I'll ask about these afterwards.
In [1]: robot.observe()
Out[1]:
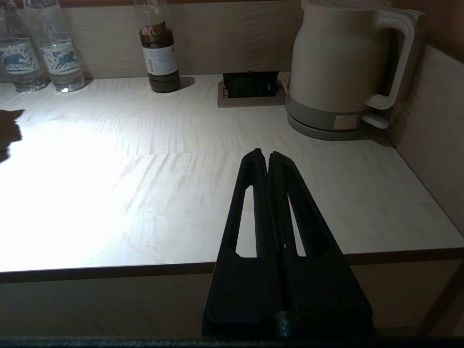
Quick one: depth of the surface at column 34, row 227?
372 mm
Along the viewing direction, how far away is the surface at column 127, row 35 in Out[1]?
680 mm
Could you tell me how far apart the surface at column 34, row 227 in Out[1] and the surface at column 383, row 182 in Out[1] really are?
436 mm
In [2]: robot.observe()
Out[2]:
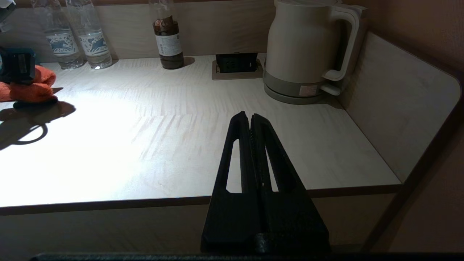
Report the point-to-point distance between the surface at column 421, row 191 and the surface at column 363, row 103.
163 mm
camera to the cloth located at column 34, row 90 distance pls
473 mm
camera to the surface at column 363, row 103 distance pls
410 mm
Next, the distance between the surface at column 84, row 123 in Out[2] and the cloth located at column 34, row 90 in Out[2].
132 mm
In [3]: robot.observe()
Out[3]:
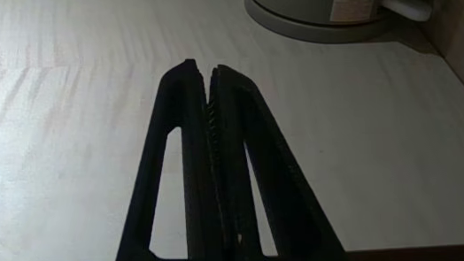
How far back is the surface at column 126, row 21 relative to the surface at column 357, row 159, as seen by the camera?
124 mm
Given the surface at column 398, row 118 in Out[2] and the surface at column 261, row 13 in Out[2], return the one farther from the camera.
the surface at column 261, row 13 in Out[2]
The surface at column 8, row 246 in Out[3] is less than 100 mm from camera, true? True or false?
false
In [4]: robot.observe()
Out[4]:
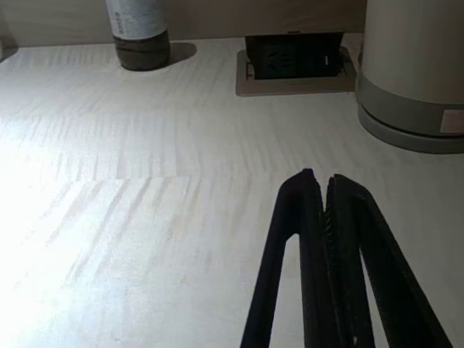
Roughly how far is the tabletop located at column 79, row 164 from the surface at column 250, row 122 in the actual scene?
169 mm
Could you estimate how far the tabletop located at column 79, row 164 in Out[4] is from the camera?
514 mm
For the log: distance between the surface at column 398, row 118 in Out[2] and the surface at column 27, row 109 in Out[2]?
707 mm
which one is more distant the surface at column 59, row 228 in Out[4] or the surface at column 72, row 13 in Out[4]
the surface at column 72, row 13 in Out[4]
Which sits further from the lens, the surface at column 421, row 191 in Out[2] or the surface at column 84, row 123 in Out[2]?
the surface at column 84, row 123 in Out[2]
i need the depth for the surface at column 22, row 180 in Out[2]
347 mm
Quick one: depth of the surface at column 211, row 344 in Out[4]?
331 mm
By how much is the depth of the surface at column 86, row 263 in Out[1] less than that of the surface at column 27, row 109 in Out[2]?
176 mm
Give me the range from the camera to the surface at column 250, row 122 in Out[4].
558 mm
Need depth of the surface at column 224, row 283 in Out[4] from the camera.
373 mm
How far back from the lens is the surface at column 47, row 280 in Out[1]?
331 mm
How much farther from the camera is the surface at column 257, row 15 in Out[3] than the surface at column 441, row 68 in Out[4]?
82 mm
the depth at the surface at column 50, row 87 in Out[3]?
441 mm
